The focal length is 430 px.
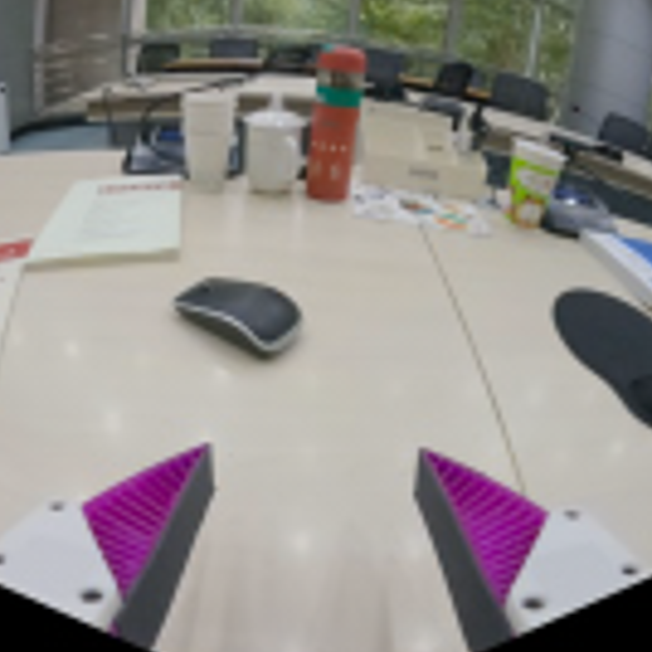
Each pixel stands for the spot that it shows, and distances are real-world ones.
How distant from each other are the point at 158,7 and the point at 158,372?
5630 mm

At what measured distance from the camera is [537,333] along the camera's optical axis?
0.398 m

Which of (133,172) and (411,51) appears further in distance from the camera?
(411,51)

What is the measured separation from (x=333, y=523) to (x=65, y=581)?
0.587ft

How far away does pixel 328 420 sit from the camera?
0.286 m

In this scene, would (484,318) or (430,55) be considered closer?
(484,318)

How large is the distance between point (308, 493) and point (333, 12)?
5.511 meters

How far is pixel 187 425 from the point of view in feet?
0.873

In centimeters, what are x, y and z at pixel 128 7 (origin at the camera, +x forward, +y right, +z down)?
(361.8, -238.5, -380.2)

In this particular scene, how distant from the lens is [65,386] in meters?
0.271

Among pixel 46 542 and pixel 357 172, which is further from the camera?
pixel 357 172

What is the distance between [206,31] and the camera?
4120mm

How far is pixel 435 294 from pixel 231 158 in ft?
1.453

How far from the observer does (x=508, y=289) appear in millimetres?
463

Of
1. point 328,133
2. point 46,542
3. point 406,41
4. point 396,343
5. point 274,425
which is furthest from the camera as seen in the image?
point 406,41

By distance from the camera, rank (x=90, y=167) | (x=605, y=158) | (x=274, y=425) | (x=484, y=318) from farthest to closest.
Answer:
1. (x=605, y=158)
2. (x=90, y=167)
3. (x=484, y=318)
4. (x=274, y=425)

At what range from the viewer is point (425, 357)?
1.151 feet

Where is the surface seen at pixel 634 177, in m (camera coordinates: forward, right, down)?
(1.670, 1.618, -0.732)

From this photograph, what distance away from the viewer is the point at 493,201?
71.0 centimetres

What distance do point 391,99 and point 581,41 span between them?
3411 mm

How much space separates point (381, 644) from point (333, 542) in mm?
68

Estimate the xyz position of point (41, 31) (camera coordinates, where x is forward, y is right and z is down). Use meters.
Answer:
(3.440, -3.644, -3.671)

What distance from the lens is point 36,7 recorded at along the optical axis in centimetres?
308.8
